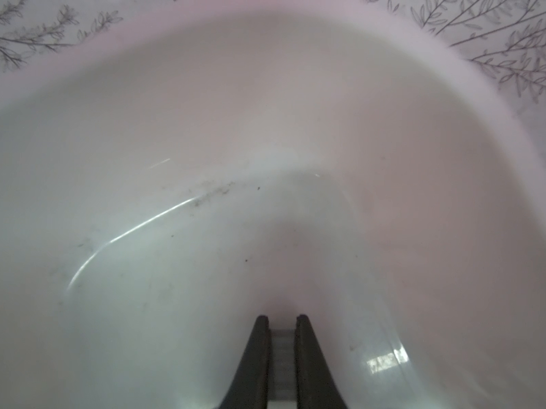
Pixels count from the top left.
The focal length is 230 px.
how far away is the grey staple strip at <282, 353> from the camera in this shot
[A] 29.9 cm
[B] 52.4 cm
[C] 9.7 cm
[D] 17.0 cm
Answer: [C]
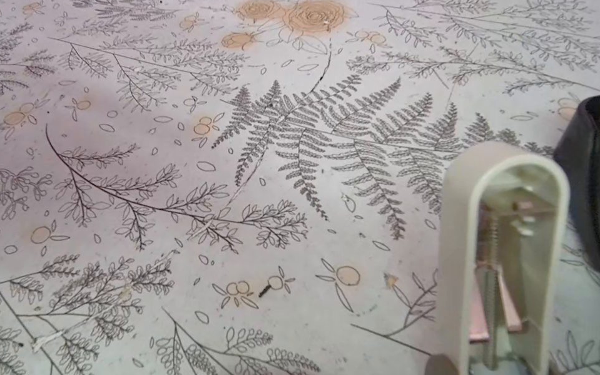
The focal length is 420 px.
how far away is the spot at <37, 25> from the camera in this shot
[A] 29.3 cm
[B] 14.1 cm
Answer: [A]
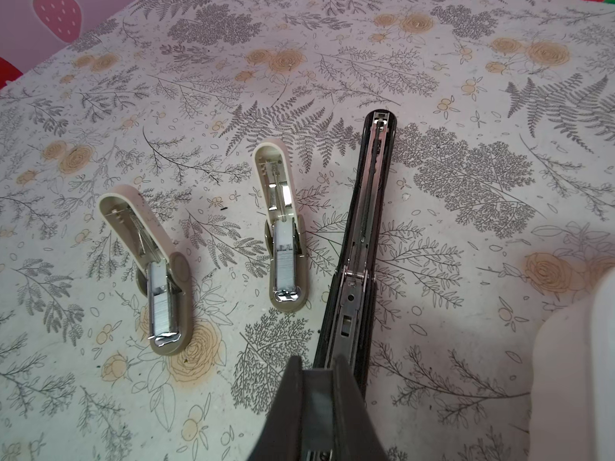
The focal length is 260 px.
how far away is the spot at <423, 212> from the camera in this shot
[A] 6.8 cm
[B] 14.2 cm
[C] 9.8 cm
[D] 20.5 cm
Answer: [D]
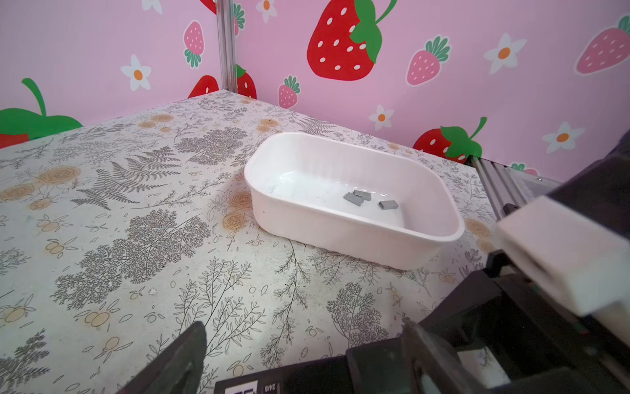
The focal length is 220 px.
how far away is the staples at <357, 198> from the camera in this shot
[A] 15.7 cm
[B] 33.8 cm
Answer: [B]
